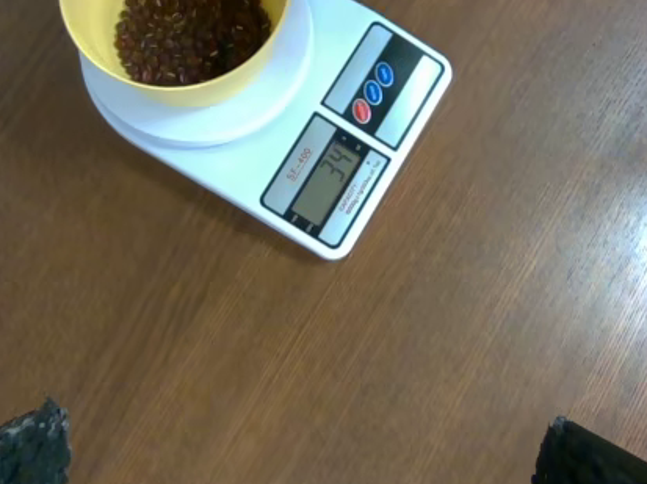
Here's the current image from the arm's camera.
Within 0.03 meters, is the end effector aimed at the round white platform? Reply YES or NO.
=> NO
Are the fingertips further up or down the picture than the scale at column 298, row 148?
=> down
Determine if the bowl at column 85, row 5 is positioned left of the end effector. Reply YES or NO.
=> YES
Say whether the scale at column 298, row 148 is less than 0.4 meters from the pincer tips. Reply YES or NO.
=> YES
